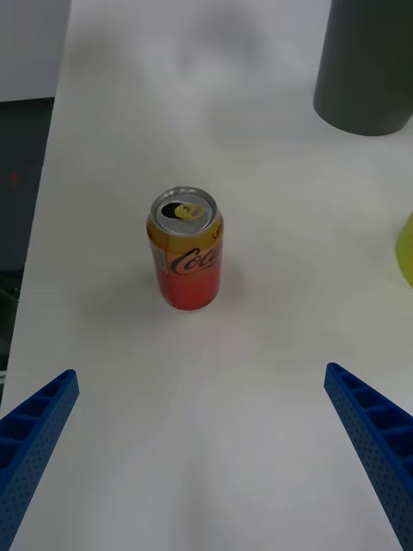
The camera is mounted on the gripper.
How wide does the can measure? 5.9cm.
